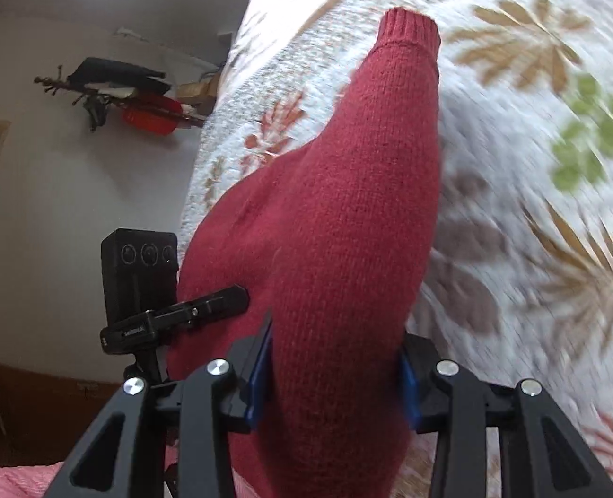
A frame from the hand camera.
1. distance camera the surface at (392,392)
Looks like 9.3 cm.
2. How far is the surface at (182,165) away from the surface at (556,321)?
Just about 248.0 cm.
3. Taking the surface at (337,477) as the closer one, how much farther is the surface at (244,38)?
Close to 70.3 cm.
